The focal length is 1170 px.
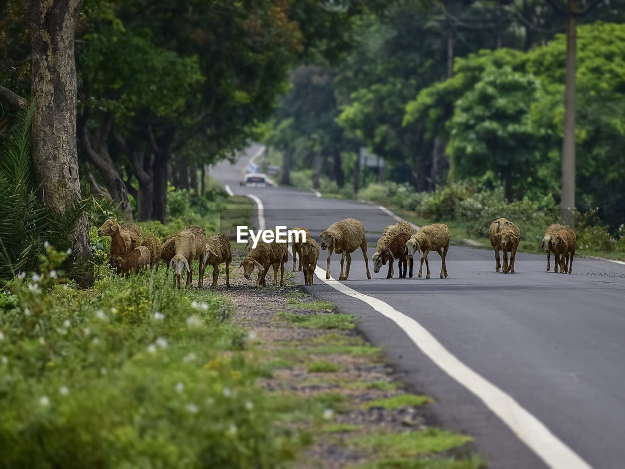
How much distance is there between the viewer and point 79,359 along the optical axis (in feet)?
30.5

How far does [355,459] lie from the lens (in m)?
7.56

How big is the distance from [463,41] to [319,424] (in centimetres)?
7274

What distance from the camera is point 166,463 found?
671 cm

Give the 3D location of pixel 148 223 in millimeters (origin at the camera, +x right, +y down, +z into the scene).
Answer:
(-4590, -308, 32928)

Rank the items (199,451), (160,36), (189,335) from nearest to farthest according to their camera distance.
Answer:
(199,451), (189,335), (160,36)

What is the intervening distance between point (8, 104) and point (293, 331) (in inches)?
382

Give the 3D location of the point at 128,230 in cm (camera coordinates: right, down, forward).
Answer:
(-312, -7, 1993)

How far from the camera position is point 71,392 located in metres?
7.74

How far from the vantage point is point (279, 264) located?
2005 centimetres

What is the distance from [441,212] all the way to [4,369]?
39739 mm

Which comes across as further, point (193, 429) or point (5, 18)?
point (5, 18)

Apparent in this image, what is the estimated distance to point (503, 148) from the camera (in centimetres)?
5771

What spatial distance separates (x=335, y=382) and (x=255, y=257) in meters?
9.67

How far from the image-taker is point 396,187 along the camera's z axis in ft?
251

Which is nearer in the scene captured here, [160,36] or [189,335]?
[189,335]

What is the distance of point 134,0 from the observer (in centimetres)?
3782

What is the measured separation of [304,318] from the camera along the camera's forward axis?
1373 centimetres

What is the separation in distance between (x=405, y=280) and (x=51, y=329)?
11.2m

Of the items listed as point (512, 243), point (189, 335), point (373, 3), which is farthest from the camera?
point (373, 3)

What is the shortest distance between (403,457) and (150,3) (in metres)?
33.1

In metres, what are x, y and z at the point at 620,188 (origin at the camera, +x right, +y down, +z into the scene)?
(14.06, -2.11, 53.35)
